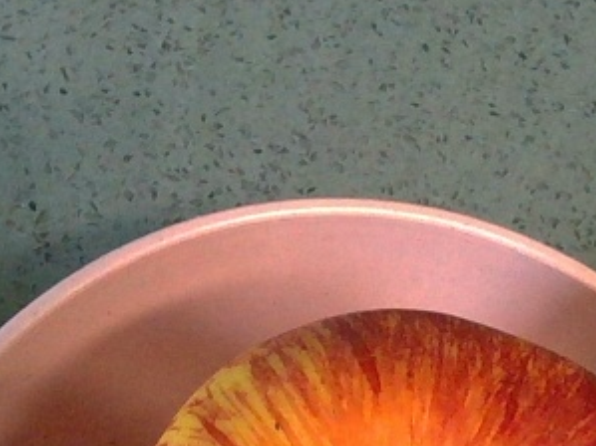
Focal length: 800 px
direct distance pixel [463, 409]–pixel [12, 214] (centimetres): 13.2
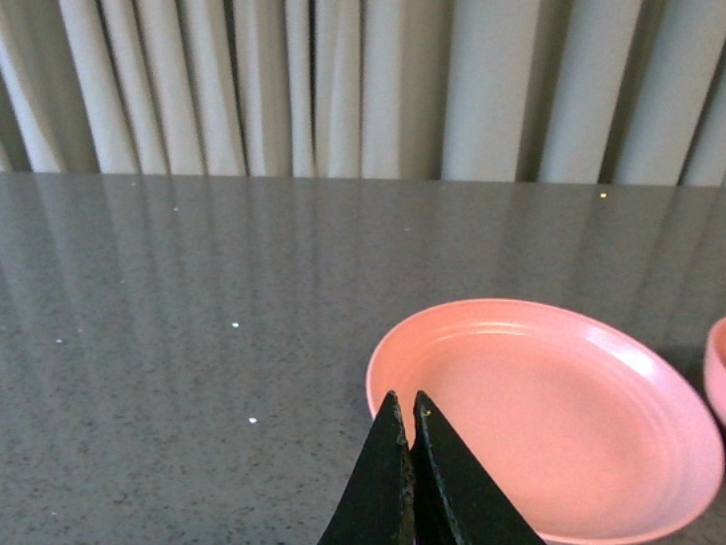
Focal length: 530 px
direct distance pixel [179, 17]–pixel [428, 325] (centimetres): 46.6
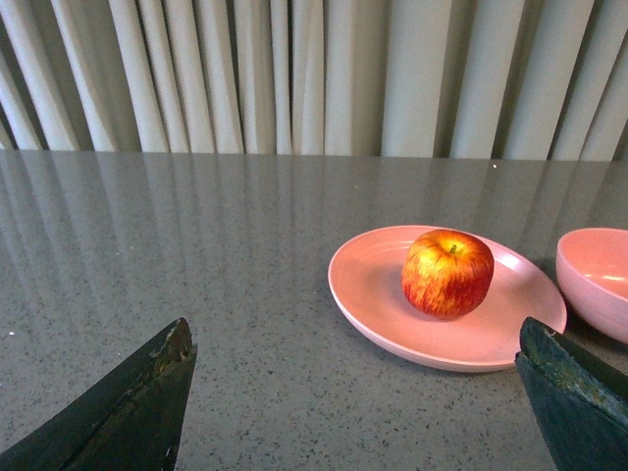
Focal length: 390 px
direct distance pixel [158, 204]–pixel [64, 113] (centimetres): 34.3
